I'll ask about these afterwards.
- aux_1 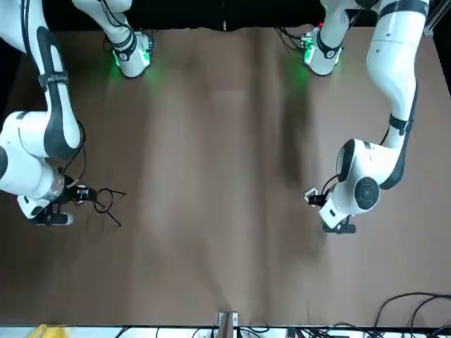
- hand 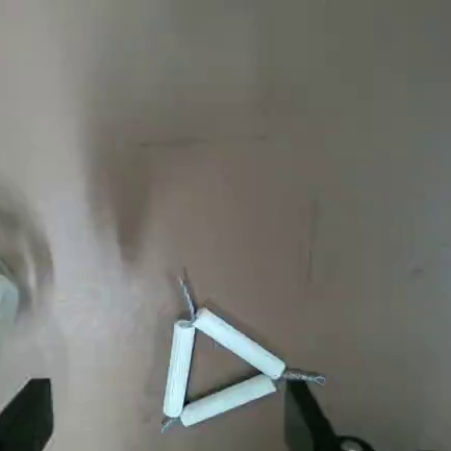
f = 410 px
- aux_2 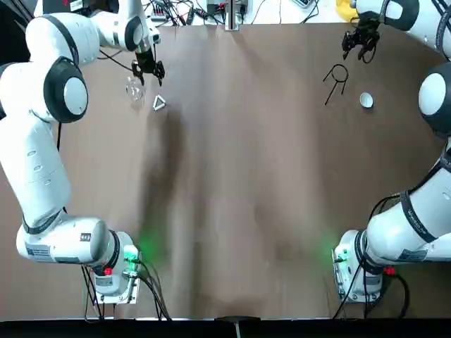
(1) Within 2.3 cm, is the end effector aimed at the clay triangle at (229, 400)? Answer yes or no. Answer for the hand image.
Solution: No.
